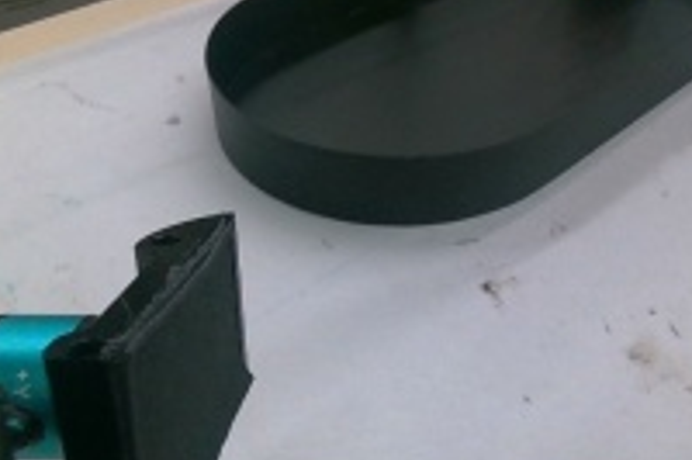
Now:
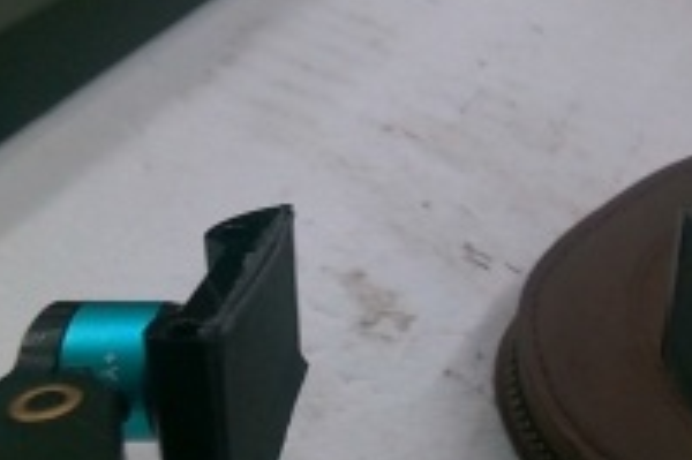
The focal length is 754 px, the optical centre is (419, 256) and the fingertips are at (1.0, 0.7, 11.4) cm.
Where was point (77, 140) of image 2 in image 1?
[614, 171]
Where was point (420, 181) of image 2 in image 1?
out of view
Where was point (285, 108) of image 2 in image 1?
out of view
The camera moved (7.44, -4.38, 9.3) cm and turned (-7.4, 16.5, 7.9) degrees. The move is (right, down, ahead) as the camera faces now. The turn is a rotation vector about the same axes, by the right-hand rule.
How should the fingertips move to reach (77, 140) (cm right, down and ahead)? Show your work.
Same point in image 1: (614, 171)
Lens distortion: small
Without the rotation = (614, 171) rotated by (7.4, -16.5, -7.9) degrees = (375, 63)
Shift in x = 375 - 77 = 298 px
Pixels from centre = 375 - 419 = -44 px
Depth = (focal length * move right - pixels from centre * move ahead) / shift = (754 * 7.44 - (-44) * 9.3) / 298 = (5609.76 - (-409.2)) / 298 = 6018.96 / 298 = 20.2 cm
Right of the camera = (x - centre x) * depth / focal length = (77 - 419) * 20.2 / 754 = -9.2 cm
Down from the camera = (y - centre y) * depth / focal length = (140 - 256) * 20.2 / 754 = -3.1 cm
From the fingertips = (right, down, depth) - fingertips = (-9.2, -3.1, 20.2) - (1.0, 0.7, 11.4) = (-10.2, -3.8, 8.8) cm
Between the fingers? no
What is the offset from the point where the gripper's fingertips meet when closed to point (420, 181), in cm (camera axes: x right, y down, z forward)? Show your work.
Same point in image 1: out of view, so can't triangulate
Depth by eye: about 20.7 cm
Right of the camera = (x - centre x) * depth / focal length = (420 - 419) * 20.7 / 754 = 0.0 cm
Down from the camera = (y - centre y) * depth / focal length = (181 - 256) * 20.7 / 754 = -2.1 cm
From the fingertips = (right, down, depth) - fingertips = (0.0, -2.1, 20.7) - (1.0, 0.7, 11.4) = (-1.0, -2.8, 9.3) cm
Between the fingers? no
